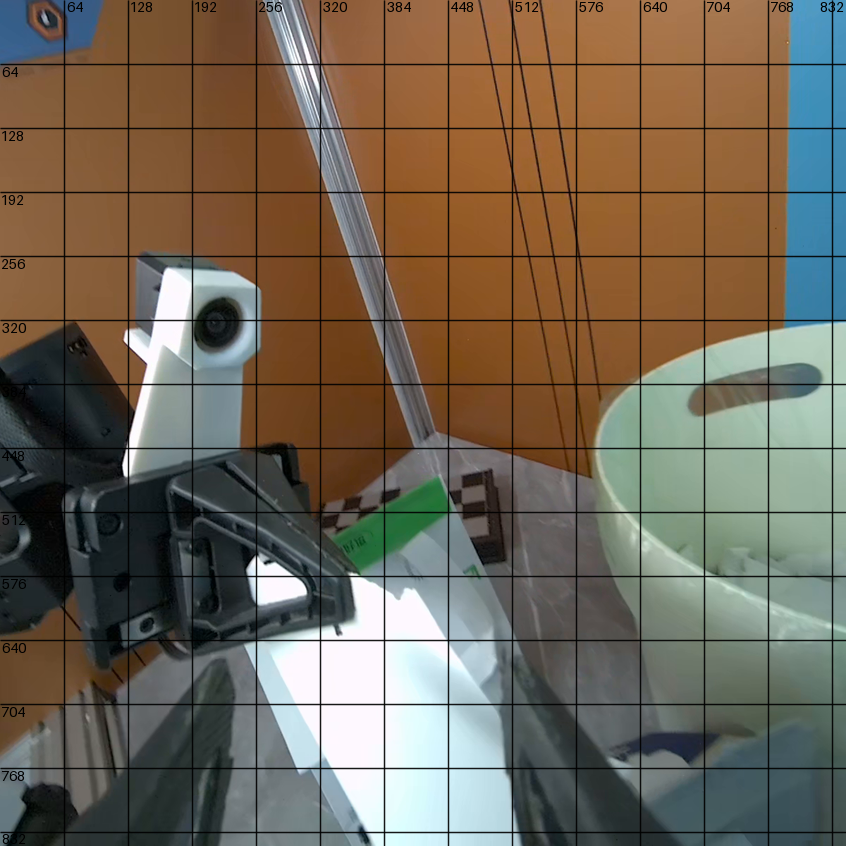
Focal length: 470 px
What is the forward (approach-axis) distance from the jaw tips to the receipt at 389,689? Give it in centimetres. 3.2 cm
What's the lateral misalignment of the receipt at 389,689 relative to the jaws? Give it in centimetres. right by 0.5 cm
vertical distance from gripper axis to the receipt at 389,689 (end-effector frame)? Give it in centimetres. down by 4.7 cm
